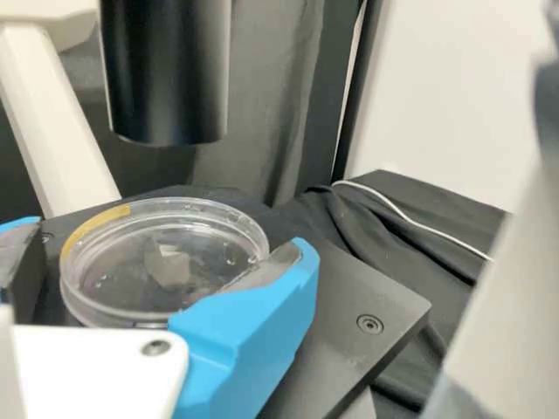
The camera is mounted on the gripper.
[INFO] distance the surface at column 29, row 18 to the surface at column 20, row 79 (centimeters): 4
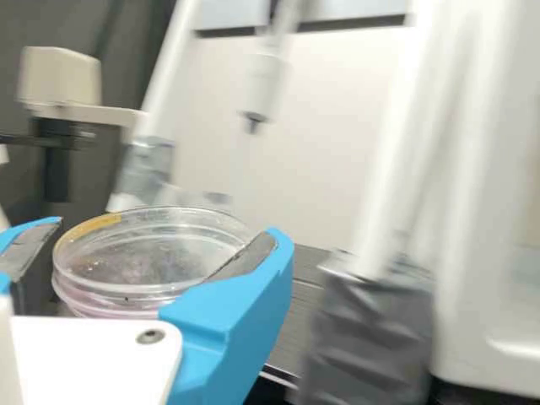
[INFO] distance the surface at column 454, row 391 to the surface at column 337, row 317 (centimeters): 10
